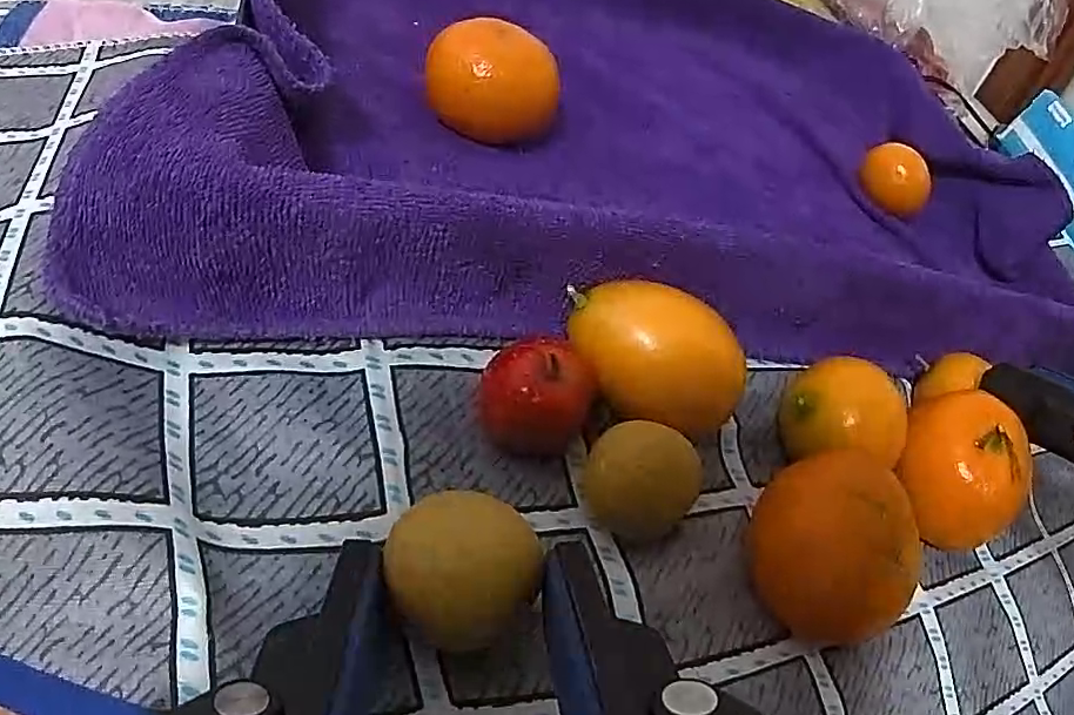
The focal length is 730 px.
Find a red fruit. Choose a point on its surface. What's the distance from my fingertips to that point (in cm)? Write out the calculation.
Where the fingertips would meet: at (458, 569), depth ≈ 13.1 cm
Red fruit: at (536, 397), depth ≈ 14.1 cm
Forward = object depth - fingertip depth = 14.1 - 13.1 = 1.0 cm
Right of the fingertips ≈ 1.5 cm
Down from the fingertips ≈ -3.2 cm
Straight-line distance = sqrt(forward^2 + right^2 + down^2) = sqrt(1.0^2 + 1.5^2 + (-3.2)^2) = 3.7 cm
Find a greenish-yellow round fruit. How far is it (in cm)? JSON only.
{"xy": [462, 570], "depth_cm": 10.9}
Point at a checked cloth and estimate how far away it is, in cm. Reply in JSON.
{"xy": [5, 388], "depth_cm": 11.8}
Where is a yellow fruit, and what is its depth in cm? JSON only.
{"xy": [657, 353], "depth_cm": 14.5}
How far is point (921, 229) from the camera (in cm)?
26.4
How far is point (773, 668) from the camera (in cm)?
13.4
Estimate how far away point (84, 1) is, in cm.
21.5
